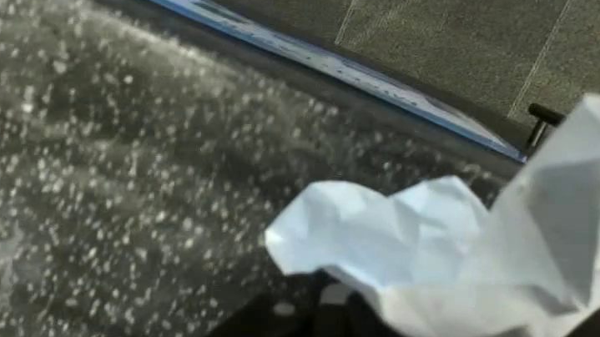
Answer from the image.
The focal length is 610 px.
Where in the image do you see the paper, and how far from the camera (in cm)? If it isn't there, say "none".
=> column 511, row 243, 12 cm
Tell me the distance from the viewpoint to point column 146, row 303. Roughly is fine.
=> 19 cm
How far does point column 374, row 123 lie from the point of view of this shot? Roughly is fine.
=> 17 cm
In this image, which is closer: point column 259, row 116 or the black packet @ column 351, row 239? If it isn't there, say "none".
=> none
